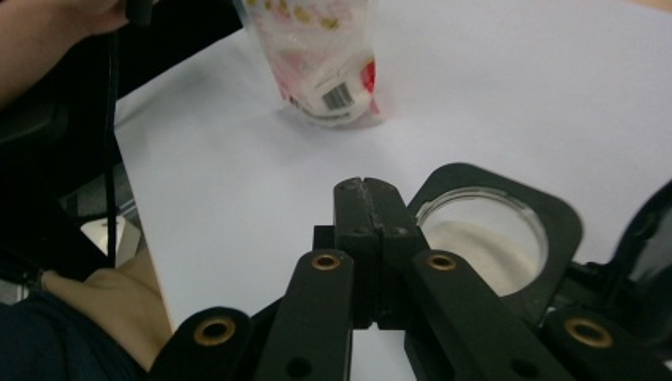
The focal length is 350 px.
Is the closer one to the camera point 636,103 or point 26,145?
point 636,103

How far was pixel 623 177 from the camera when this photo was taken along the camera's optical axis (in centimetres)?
23.7

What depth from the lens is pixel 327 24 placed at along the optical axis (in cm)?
23.9

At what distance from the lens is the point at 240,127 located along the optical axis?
0.375 metres

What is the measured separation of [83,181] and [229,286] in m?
1.363

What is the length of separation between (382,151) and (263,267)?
0.141 metres

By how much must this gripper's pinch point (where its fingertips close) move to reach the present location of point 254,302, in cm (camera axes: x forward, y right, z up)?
(14.7, -7.0, -7.8)

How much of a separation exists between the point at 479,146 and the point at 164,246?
28.9 cm

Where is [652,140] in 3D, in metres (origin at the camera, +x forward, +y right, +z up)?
(0.246, 0.228, 0.036)

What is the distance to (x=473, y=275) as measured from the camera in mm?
68

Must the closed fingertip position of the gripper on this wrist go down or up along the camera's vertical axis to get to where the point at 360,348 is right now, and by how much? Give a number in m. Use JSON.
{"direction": "down", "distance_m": 0.095}

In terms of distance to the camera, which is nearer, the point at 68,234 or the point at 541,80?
the point at 541,80

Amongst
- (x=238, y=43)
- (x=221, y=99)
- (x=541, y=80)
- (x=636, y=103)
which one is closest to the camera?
(x=636, y=103)

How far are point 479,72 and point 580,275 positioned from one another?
24.5cm

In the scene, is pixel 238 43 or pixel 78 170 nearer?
pixel 238 43

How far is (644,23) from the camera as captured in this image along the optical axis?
30.9cm

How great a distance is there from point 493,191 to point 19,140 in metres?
0.390

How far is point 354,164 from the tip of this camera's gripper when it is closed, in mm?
197

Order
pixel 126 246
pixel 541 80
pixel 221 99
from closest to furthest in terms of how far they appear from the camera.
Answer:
pixel 541 80, pixel 221 99, pixel 126 246

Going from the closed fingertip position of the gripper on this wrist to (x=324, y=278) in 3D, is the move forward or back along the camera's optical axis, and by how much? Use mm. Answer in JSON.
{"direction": "back", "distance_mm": 44}

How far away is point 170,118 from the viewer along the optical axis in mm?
421

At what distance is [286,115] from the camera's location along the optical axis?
367 mm

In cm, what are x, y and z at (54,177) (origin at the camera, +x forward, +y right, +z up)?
(126.3, -103.7, 4.9)

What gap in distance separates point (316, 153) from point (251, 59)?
7.95 inches

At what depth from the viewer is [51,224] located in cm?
42.5

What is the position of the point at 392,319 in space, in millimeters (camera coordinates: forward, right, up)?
(84, 14, -32)

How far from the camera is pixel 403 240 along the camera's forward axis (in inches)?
3.22
